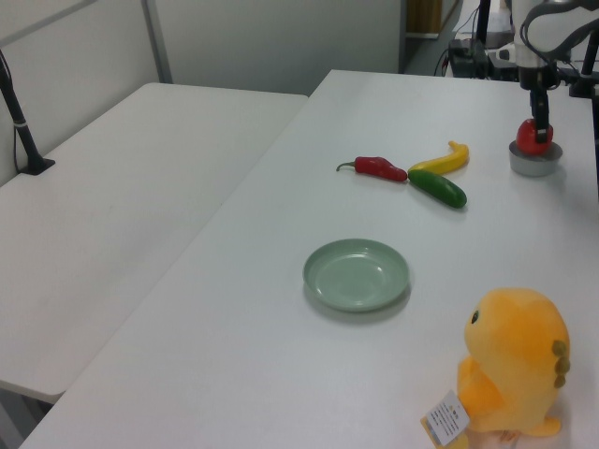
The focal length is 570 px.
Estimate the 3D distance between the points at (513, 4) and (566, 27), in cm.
17.5
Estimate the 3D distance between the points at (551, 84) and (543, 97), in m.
0.030
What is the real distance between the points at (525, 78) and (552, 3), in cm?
20.4
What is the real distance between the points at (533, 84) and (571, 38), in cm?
19.9
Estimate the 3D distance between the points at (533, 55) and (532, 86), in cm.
7.1
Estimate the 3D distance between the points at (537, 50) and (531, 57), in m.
0.119
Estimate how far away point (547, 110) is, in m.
1.199
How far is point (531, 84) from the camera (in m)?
1.210
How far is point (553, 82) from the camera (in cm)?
120.4
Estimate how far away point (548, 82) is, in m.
1.199
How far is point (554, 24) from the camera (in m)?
1.010
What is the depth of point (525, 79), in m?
1.213
